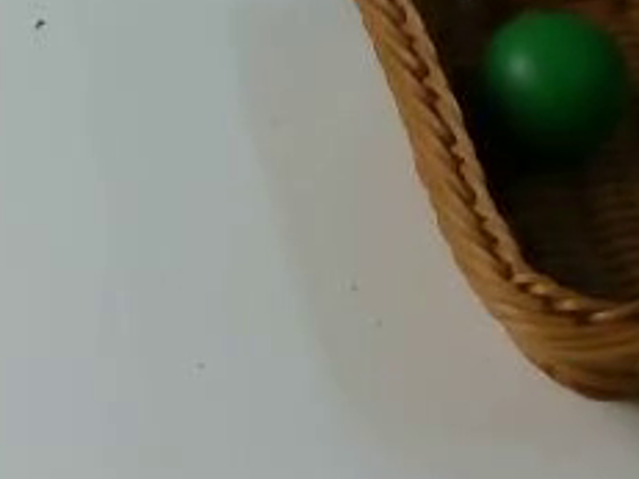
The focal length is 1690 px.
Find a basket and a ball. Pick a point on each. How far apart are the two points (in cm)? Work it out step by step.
Basket: pixel (396, 40), depth ≈ 47.5 cm
Ball: pixel (554, 87), depth ≈ 48.8 cm
Difference in the image plane ≈ 4.9 cm
Depth difference = 48.8 - 47.5 = 1.3 cm
Distance = √(difference in the image plane² + depth difference²) = √(4.9² + 1.3²) = 5.1 cm
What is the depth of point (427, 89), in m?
0.463
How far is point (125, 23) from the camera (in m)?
0.582
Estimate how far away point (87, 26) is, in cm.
58.3
